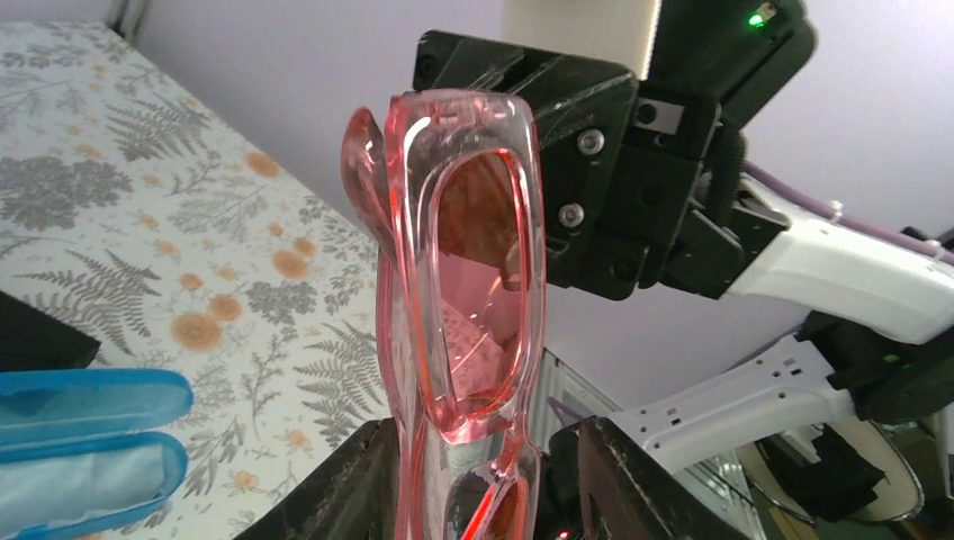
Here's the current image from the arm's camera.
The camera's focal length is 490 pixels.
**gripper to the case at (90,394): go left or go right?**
Left.

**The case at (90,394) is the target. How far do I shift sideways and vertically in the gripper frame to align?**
Left: 24.0 cm, down: 12.1 cm.

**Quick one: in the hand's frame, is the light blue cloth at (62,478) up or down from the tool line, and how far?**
Down: 18.0 cm.

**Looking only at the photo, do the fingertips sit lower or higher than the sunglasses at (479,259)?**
Lower.

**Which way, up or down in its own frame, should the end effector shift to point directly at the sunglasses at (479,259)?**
Up.

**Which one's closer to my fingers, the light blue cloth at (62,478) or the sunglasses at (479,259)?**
The sunglasses.

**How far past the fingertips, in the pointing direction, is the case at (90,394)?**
15.8 cm.

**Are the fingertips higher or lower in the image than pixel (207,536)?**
Higher.

